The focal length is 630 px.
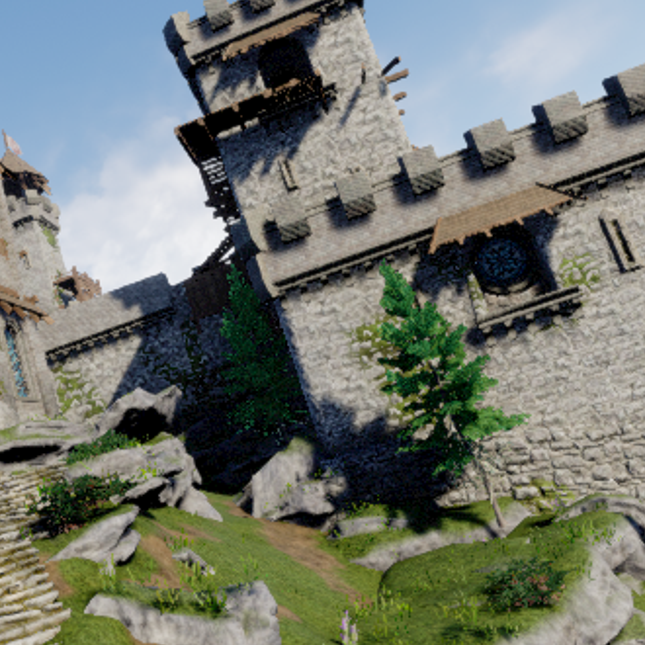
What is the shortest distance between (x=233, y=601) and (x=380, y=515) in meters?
12.6

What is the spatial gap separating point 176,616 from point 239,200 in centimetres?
2737

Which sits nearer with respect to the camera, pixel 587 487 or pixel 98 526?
pixel 98 526

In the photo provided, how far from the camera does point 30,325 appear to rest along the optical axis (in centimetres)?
3083

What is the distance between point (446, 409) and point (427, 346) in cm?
229

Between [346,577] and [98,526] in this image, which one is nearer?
[98,526]

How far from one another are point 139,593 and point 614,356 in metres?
22.1

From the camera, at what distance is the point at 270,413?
112 ft

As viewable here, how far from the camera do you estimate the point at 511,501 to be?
2477 centimetres

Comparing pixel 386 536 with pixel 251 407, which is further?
pixel 251 407

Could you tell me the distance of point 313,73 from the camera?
36.3m

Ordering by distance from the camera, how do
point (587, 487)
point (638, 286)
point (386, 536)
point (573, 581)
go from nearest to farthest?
point (573, 581) < point (386, 536) < point (587, 487) < point (638, 286)

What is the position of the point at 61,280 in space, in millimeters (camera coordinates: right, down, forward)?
(-29841, -4786, 68215)

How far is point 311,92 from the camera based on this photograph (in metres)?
35.6

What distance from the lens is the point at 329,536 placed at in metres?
24.4

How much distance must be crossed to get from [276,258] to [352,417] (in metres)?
7.87

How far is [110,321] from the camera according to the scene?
1667 inches

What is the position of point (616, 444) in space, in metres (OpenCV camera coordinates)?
(11.35, 4.90, 26.31)

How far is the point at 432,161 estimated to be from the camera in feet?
92.8

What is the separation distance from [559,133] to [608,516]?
15752 millimetres

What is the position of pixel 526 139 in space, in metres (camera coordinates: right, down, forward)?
(8.44, -7.67, 28.69)

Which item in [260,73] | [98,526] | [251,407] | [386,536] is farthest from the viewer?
[260,73]

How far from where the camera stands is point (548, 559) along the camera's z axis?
59.4 feet
